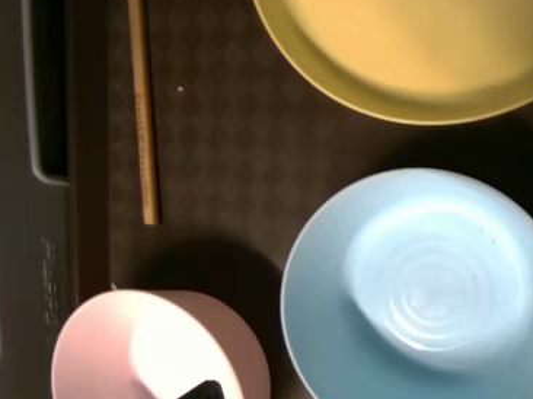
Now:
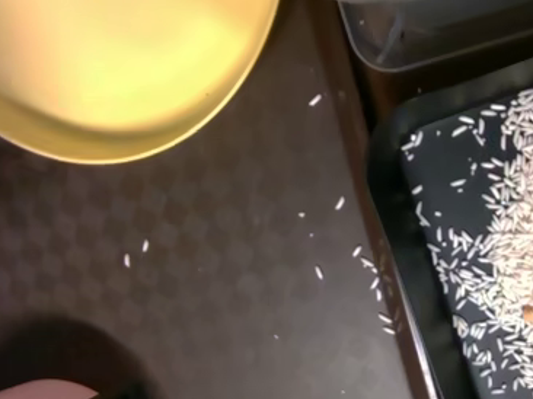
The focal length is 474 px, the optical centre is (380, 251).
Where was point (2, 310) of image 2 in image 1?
[190, 216]
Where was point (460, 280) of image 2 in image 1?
out of view
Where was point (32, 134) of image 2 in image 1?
[311, 67]
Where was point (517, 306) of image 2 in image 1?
out of view
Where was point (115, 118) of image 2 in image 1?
[389, 78]
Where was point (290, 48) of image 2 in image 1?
out of view
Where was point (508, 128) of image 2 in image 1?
out of view
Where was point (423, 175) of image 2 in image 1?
out of view
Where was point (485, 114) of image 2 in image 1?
out of view
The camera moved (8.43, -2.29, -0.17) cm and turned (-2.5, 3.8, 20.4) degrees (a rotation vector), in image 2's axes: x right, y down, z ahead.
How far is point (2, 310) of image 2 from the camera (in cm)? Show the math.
Same point in image 1: (190, 216)
Lens distortion: too large to triangulate
Depth by eye ~ 26.2 cm
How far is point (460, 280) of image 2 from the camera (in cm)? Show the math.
Same point in image 1: out of view, so can't triangulate
Depth by eye ~ 22.1 cm
